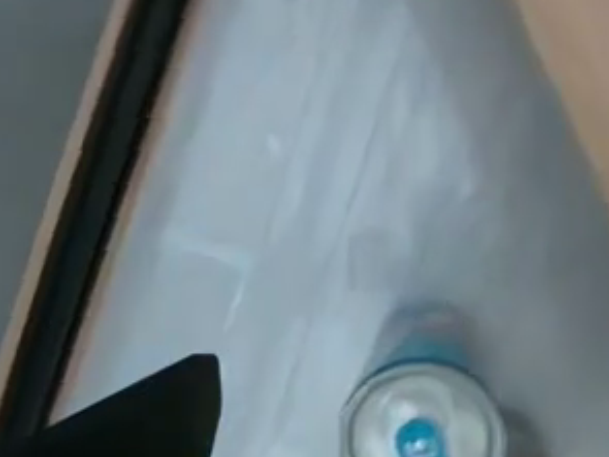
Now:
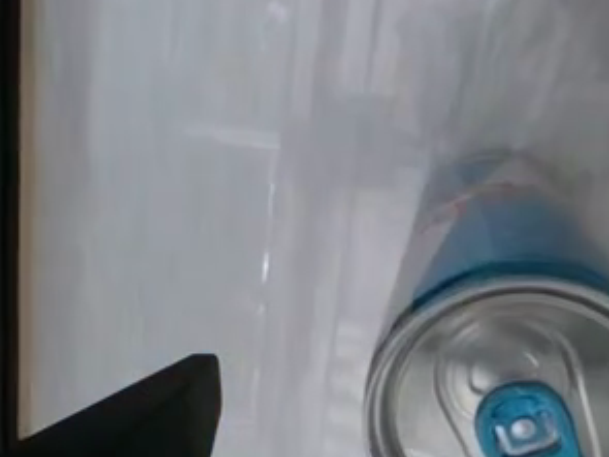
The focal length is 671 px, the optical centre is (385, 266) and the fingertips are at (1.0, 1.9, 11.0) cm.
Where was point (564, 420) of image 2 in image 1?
[439, 445]
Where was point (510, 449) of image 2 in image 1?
[411, 456]
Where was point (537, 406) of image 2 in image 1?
[427, 435]
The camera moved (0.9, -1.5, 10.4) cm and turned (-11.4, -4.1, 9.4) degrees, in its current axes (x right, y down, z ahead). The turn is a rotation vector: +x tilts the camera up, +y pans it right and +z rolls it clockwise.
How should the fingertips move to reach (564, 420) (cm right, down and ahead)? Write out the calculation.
In image 1: (439, 445)
Lens distortion: small
Without the rotation = (439, 445) rotated by (11.4, 4.1, -9.4) degrees = (502, 294)
Shift in y = 294 − 420 = -126 px
Pixels from centre = 294 − 266 = 28 px
Depth = (focal length × move down − pixels from centre × move ahead) ÷ shift = (671 × (-1.5) − 28 × 10.4) ÷ (-126) = (-1006.5 − 291.2) ÷ (-126) = -1297.7 ÷ (-126) = 10.3 cm
Right of the camera = (x − centre x) × depth ÷ focal length = (564 − 385) × 10.3 ÷ 671 = 2.7 cm
Down from the camera = (y − centre y) × depth ÷ focal length = (420 − 266) × 10.3 ÷ 671 = 2.4 cm
From the fingertips = (right, down, depth) − fingertips = (2.7, 2.4, 10.3) − (1.0, 1.9, 11.0) = (1.7, 0.5, -0.7) cm
If I closed now, would that point be between the fingertips? yes
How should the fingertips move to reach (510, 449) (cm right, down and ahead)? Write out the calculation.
In image 1: (411, 456)
Lens distortion: small
Without the rotation = (411, 456) rotated by (11.4, 4.1, -9.4) degrees = (477, 309)
Shift in y = 309 − 449 = -140 px
Pixels from centre = 309 − 266 = 43 px
Depth = (focal length × move down − pixels from centre × move ahead) ÷ shift = (671 × (-1.5) − 43 × 10.4) ÷ (-140) = (-1006.5 − 447.2) ÷ (-140) = -1453.7 ÷ (-140) = 10.4 cm
Right of the camera = (x − centre x) × depth ÷ focal length = (510 − 385) × 10.4 ÷ 671 = 1.9 cm
Down from the camera = (y − centre y) × depth ÷ focal length = (449 − 266) × 10.4 ÷ 671 = 2.8 cm
From the fingertips = (right, down, depth) − fingertips = (1.9, 2.8, 10.4) − (1.0, 1.9, 11.0) = (0.9, 0.9, -0.6) cm
If I closed now, would that point be between the fingertips? yes
